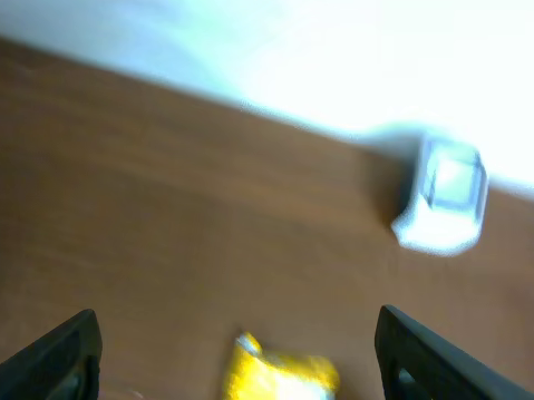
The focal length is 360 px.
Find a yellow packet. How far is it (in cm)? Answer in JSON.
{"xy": [268, 376], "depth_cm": 38.5}
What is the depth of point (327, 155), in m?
0.531
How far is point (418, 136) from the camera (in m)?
0.520
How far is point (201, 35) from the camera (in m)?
0.439
